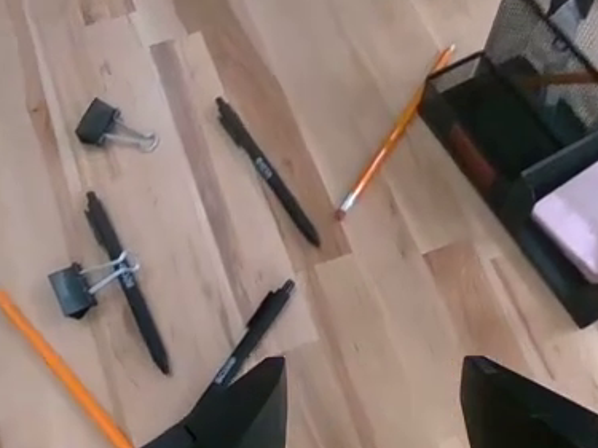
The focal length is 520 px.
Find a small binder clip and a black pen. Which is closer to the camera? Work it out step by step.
Small binder clip: pixel (74, 290), depth ≈ 33.3 cm
Black pen: pixel (230, 118), depth ≈ 38.5 cm
Compare the depths: 33.3 < 38.5
Closer to the camera: small binder clip
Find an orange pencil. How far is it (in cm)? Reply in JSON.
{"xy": [407, 117], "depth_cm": 39.2}
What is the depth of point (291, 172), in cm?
37.9
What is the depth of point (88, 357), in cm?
33.1
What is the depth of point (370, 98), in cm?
40.2
